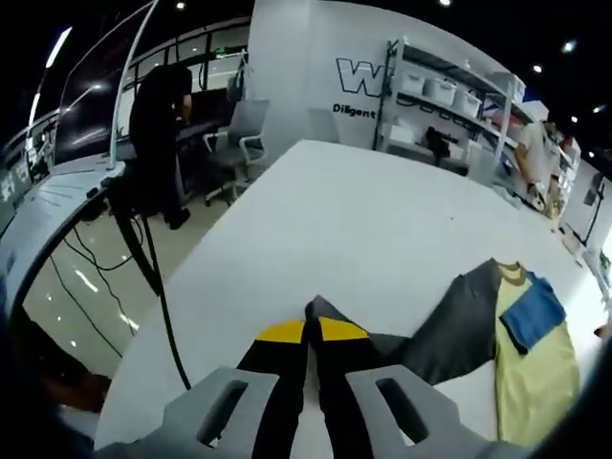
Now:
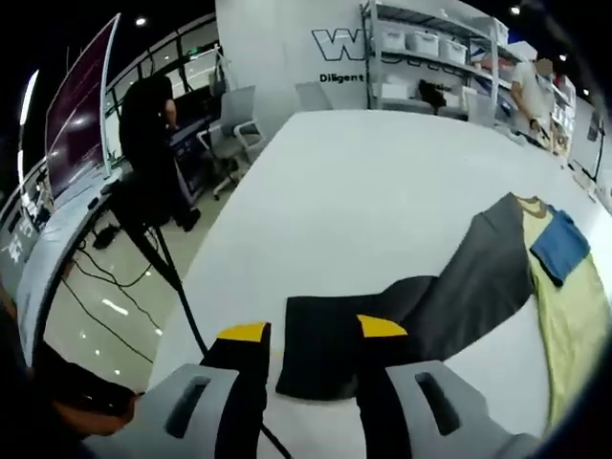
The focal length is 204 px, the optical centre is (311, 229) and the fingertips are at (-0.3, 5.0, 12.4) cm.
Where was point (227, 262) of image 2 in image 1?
[213, 278]
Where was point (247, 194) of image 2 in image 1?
[243, 210]
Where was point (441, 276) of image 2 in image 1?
[412, 338]
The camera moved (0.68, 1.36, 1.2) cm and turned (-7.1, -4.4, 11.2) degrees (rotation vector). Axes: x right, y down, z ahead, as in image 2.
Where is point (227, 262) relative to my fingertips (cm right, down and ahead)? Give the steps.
Same point in image 1: (213, 278)
Lens distortion: too large to triangulate
Depth by eye ≈ 22.1 cm
Right of the camera ≈ -9.8 cm
Down from the camera ≈ 3.9 cm
Offset = (right, down, depth) − fingertips = (-9.8, 3.9, 22.1) − (-0.3, 5.0, 12.4) = (-9.5, -1.1, 9.7) cm
Between the fingers? no
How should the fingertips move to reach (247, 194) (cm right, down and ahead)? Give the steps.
Same point in image 1: (243, 210)
Lens distortion: small
Corrected for the turn = (243, 210) rotated by (7.1, 4.4, -11.2) degrees = (254, 197)
Disparity in x = 254 − 247 = 7 px, too small to triangulate
Depth by eye ≈ 32.9 cm
Right of the camera ≈ -10.8 cm
Down from the camera ≈ -5.9 cm
Offset = (right, down, depth) − fingertips = (-10.8, -5.9, 32.9) − (-0.3, 5.0, 12.4) = (-10.5, -10.9, 20.5) cm
Between the fingers? no
